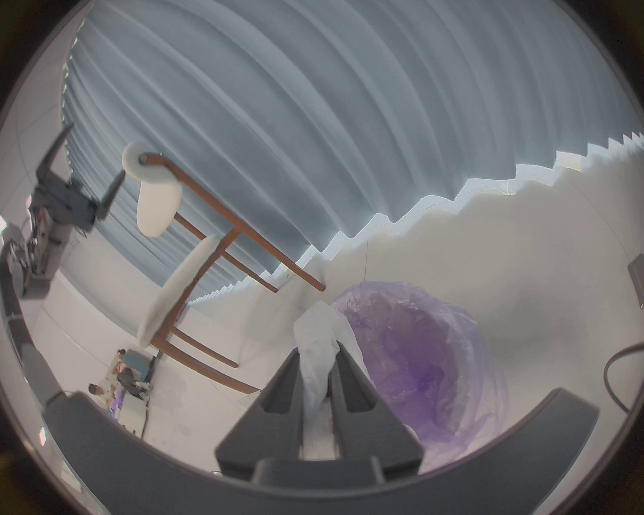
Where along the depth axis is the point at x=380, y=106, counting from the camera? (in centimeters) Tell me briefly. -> The distance between the lens and the point at x=380, y=106 is 39.7 cm.
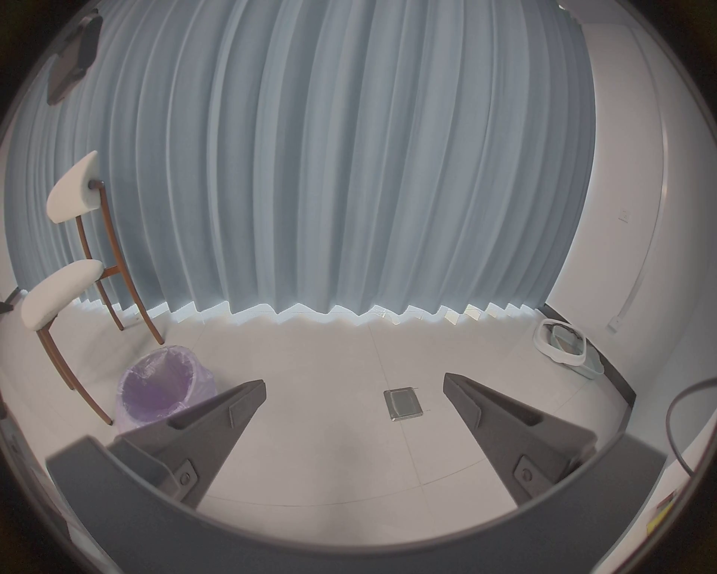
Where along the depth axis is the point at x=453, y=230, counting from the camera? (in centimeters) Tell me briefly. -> The distance between the lens and the point at x=453, y=230 is 80.9 cm.
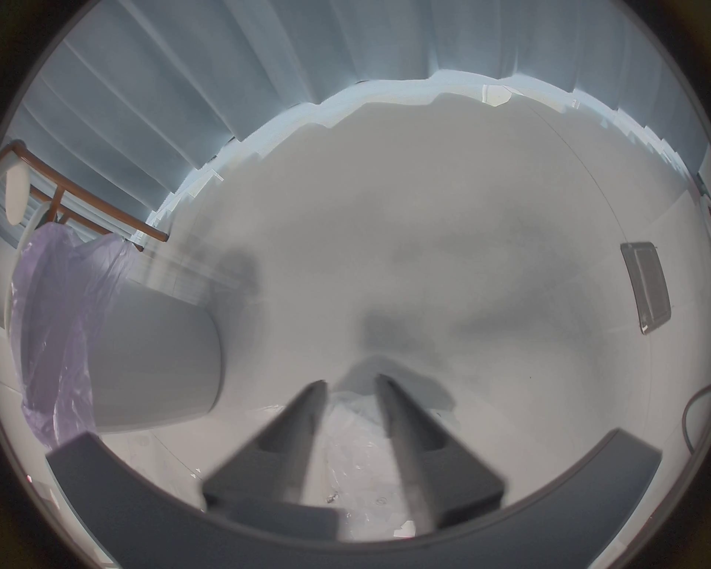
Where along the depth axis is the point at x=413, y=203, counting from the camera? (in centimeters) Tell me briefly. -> The distance between the lens and the point at x=413, y=203 is 20.9 cm.
